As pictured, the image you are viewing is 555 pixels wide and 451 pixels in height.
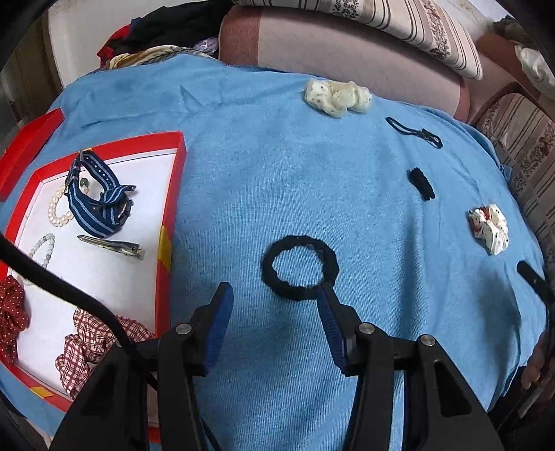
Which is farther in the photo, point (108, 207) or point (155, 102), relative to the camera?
point (155, 102)

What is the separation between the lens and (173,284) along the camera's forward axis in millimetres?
145

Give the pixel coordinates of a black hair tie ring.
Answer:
[300, 267]

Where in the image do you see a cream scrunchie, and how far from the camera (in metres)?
(336, 97), 0.274 metres

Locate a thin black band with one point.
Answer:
(415, 132)

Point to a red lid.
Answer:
[28, 146]

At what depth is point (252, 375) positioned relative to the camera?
121 mm

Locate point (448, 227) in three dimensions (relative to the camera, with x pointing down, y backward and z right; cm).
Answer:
(-0.6, -21.5, 22.9)

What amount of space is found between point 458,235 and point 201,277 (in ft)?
1.02

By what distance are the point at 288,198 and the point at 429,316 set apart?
179mm

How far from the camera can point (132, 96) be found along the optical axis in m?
0.27

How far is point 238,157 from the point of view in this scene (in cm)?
21.4

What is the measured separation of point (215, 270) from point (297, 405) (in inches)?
4.66

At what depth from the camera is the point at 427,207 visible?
0.728ft

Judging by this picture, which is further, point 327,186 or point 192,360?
point 327,186

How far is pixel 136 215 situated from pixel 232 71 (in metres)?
0.38

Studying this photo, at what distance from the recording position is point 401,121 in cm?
32.9

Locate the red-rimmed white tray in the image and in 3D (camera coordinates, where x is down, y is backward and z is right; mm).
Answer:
(172, 194), at (-31, -159, -85)

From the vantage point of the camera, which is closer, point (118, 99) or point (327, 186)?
point (327, 186)

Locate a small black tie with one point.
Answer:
[421,184]

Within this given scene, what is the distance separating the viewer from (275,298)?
151 millimetres

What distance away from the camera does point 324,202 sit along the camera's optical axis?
200 mm

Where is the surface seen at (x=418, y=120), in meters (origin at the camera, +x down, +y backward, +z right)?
(-0.258, -0.360, 0.330)
